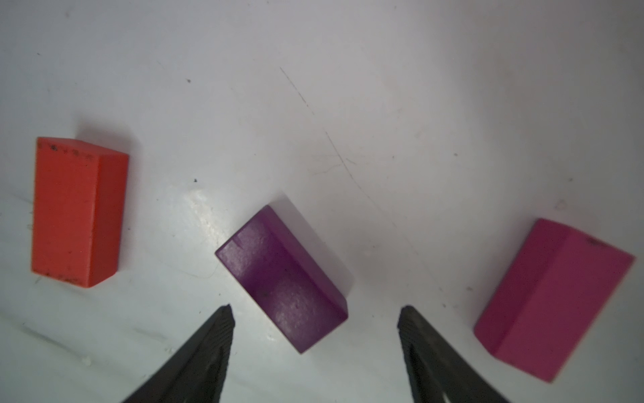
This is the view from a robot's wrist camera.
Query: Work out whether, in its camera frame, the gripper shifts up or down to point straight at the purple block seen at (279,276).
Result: Needs to go up.
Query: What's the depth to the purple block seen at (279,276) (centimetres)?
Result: Roughly 9.8 cm.
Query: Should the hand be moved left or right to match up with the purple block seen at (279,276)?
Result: Pretty sure it's left.
